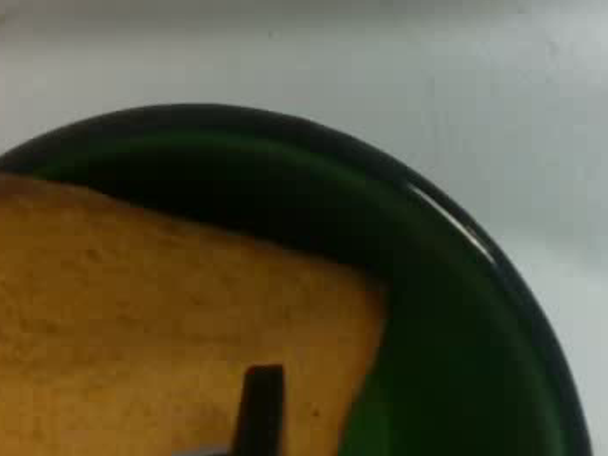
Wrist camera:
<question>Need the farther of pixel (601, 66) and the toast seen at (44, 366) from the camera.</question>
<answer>Pixel (601, 66)</answer>
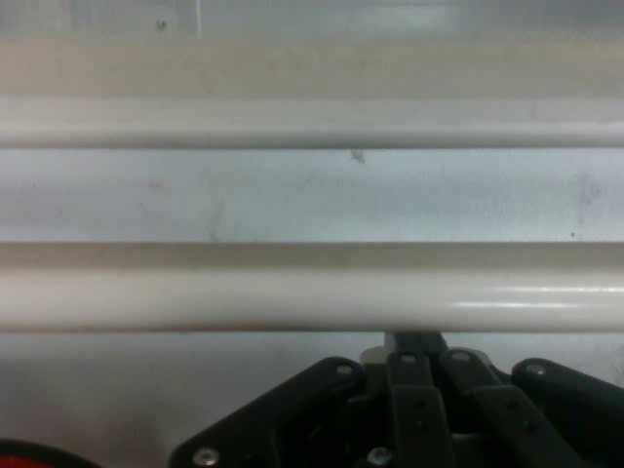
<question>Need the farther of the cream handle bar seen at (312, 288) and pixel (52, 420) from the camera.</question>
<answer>Pixel (52, 420)</answer>
